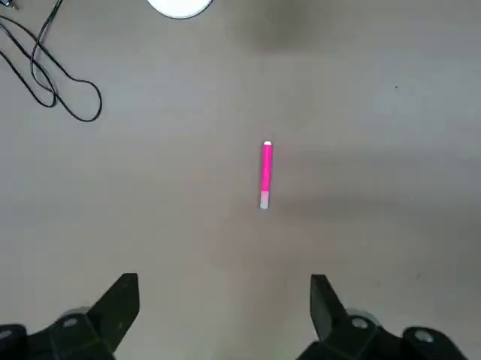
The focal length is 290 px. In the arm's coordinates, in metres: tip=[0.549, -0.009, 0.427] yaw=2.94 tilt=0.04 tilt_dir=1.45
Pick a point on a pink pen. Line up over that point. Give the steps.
Pink pen: pixel (267, 145)
Spot straight below the gripper: (240, 173)
Offset right in the image ≈ 0.053 m
Offset up in the image ≈ 0.055 m
Image right, in the arm's axes = (cos(yaw), sin(yaw)) = (cos(2.94), sin(2.94)) = (-0.980, 0.200)
Image up, in the arm's axes = (-sin(yaw), cos(yaw)) = (-0.200, -0.980)
Move = offset right × image right + offset up × image up = 0.053 × (-0.980, 0.200) + 0.055 × (-0.200, -0.980) = (-0.063, -0.043) m
Goal = tip + move = (0.549, -0.009) + (-0.063, -0.043) = (0.486, -0.052) m
Length of the move = √((-0.063)² + (-0.043)²) = 0.076 m
Lined up to begin with (within 0.02 m)? 0.076 ≥ 0.02, so no
